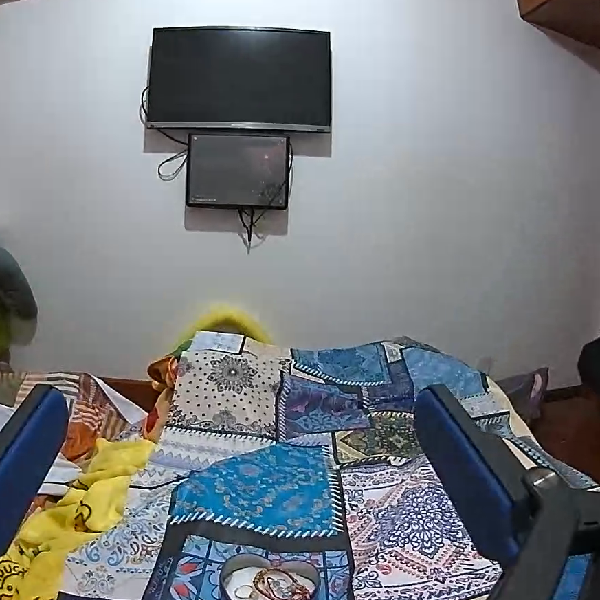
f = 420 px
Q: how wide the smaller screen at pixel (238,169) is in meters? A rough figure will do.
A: 0.39
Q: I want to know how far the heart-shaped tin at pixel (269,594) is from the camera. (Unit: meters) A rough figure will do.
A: 0.32
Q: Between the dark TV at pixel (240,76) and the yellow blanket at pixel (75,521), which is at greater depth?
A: dark TV
